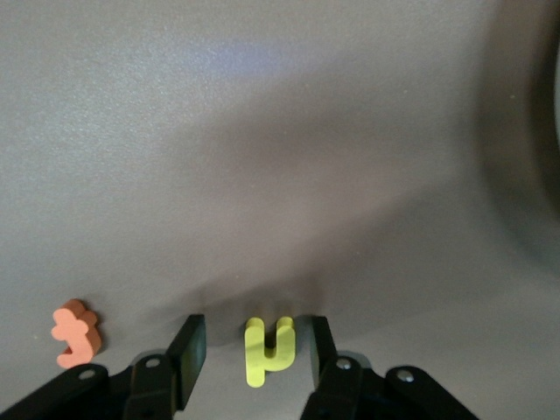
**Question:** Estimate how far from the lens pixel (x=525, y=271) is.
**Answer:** Approx. 0.157 meters.

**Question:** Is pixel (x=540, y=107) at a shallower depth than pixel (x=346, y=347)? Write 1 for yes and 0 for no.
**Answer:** 1

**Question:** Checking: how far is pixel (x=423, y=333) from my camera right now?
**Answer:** Approx. 0.166 meters.

